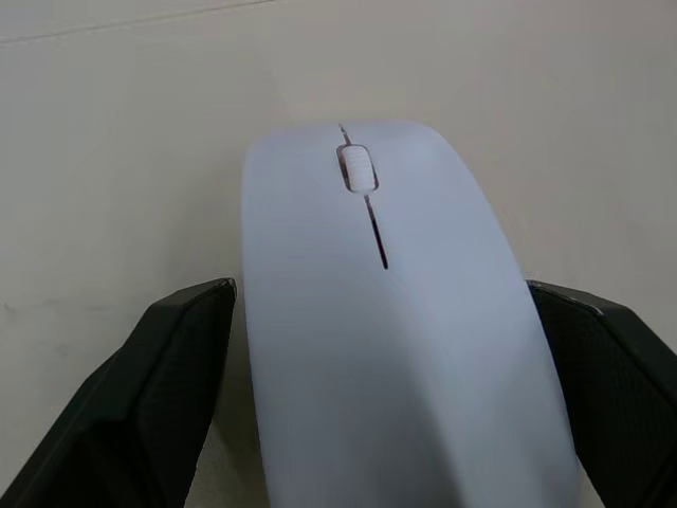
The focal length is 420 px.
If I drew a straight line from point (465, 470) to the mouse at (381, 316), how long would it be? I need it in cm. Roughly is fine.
Approximately 3 cm.
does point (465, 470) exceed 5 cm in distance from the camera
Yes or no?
Yes
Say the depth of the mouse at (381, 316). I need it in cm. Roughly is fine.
It's roughly 7 cm from the lens.
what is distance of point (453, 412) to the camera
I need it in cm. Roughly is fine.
Approximately 7 cm.
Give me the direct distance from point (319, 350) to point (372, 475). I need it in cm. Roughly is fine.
Roughly 2 cm in a straight line.
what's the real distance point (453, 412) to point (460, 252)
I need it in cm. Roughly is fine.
I get 3 cm.
